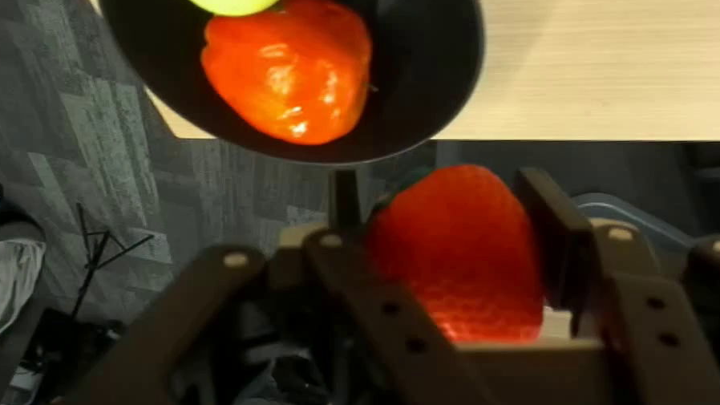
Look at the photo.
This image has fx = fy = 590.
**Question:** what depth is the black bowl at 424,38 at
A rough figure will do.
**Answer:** 31 cm

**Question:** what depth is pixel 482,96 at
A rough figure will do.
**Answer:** 36 cm

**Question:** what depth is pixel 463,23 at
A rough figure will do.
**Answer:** 26 cm

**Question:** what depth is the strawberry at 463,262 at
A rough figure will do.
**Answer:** 14 cm

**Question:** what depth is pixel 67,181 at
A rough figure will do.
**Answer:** 214 cm

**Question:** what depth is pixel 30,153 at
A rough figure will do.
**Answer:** 202 cm

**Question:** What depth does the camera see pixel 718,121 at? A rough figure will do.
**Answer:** 35 cm

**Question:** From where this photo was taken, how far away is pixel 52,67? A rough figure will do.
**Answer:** 165 cm

